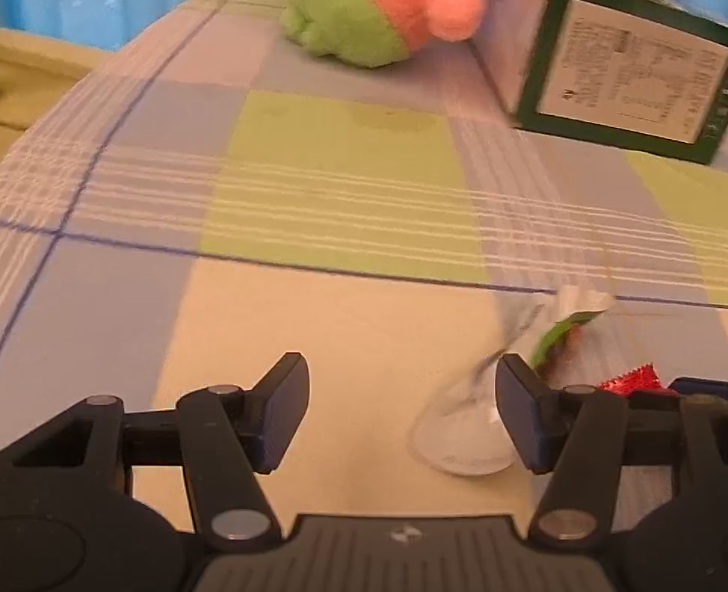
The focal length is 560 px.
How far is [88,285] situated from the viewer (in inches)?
9.49

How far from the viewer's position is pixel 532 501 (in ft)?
0.659

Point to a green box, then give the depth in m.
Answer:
(637, 78), 0.373 m

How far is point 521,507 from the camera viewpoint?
19.9 cm

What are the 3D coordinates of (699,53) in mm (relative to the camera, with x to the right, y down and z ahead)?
(266, -187, 354)

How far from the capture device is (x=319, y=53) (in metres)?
0.441

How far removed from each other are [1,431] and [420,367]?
17.9 centimetres

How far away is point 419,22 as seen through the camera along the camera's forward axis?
1.286 ft

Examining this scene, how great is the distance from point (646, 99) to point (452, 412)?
12.60 inches

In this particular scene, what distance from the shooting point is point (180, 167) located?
1.016 ft

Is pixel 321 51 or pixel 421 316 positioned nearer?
pixel 421 316

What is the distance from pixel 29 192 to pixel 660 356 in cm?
35.7

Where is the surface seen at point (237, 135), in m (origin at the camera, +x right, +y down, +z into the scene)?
(-0.082, -0.101, 0.342)

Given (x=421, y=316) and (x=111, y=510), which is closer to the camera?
(x=111, y=510)

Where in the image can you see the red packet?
(637, 381)

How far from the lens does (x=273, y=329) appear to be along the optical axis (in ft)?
0.797

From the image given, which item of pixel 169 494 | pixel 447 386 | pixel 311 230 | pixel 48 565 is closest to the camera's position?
pixel 48 565

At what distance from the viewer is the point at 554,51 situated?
1.189 ft

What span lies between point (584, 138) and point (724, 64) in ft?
0.465
